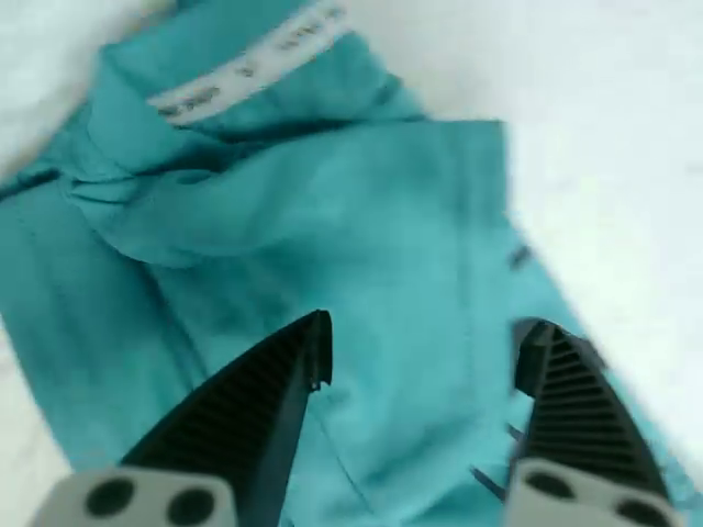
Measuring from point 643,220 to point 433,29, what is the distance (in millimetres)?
98

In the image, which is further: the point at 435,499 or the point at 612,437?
the point at 435,499

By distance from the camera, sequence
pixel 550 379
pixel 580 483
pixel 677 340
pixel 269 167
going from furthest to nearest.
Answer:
1. pixel 677 340
2. pixel 269 167
3. pixel 550 379
4. pixel 580 483

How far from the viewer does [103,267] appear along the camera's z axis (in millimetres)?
155

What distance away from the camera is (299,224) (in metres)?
0.147

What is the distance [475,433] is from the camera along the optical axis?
0.174 metres

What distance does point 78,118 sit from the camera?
0.149 meters

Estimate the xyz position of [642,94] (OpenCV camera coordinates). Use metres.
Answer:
(0.095, -0.057, 0.169)

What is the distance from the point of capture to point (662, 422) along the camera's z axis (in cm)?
18.6

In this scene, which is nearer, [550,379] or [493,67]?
[550,379]

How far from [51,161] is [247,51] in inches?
2.70

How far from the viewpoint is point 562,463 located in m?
0.081

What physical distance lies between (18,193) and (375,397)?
0.130m

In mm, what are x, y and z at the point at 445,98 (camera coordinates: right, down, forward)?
(27, -54, 162)

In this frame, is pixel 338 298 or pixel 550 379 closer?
pixel 550 379

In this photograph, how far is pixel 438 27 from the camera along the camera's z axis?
0.521 feet

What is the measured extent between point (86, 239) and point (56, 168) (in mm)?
23

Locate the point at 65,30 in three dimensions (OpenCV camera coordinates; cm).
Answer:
(-8.9, -7.0, 14.8)

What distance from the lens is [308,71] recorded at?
15.3 cm

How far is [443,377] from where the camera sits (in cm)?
17.0

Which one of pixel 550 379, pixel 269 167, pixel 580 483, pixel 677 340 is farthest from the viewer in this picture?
pixel 677 340

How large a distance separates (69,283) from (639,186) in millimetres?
191

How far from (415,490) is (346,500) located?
24 mm
